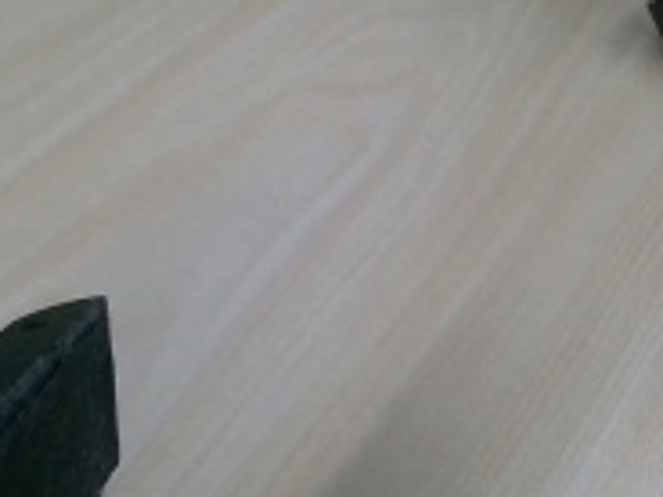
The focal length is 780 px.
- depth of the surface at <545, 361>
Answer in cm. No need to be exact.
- 18 cm.
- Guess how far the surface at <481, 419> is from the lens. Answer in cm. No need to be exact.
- 17 cm.
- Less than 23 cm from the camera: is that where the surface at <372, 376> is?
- Yes.
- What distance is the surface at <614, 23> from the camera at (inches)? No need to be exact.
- 10 in.
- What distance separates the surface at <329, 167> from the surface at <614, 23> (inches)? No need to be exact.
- 4 in.
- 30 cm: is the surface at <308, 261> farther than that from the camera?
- No.
